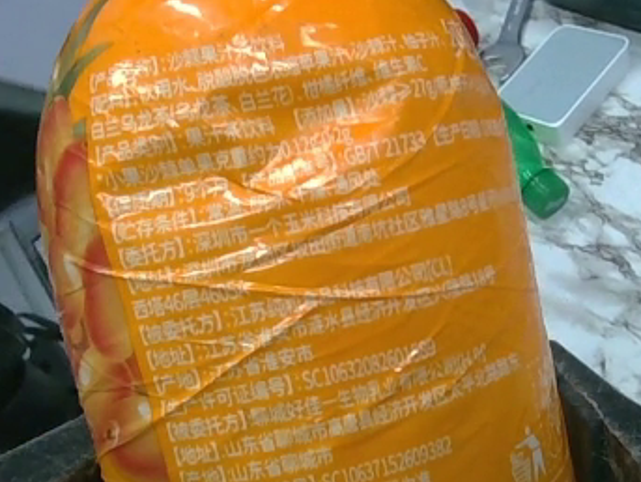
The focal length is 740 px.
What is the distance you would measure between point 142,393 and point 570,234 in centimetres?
44.7

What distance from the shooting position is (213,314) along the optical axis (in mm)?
76

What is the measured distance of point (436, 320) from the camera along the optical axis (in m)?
0.079

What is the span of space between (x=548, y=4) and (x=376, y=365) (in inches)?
25.25

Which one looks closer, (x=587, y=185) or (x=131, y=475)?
(x=131, y=475)

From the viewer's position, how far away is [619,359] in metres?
0.413

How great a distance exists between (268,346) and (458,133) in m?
0.032

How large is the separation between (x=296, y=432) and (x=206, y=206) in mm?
25

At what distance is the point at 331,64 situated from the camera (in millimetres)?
79

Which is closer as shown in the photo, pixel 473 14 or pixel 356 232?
pixel 356 232

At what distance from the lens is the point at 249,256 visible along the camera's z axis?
0.076m

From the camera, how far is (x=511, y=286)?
0.086m

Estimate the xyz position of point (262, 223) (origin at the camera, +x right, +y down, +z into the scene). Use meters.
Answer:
(-0.006, -0.002, 0.076)

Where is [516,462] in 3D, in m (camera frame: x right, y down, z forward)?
(0.023, 0.026, 0.083)

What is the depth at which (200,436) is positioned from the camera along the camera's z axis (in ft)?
0.251

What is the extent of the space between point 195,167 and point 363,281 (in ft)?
0.069

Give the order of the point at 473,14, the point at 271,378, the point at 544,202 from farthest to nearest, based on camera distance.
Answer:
the point at 473,14 > the point at 544,202 > the point at 271,378

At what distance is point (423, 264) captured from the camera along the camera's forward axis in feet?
0.260

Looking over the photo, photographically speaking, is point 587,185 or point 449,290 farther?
point 587,185

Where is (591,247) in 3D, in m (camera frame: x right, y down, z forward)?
(0.180, 0.004, 0.469)

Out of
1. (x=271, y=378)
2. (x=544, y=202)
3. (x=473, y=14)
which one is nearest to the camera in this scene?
(x=271, y=378)

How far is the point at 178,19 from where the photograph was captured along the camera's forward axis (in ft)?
0.268
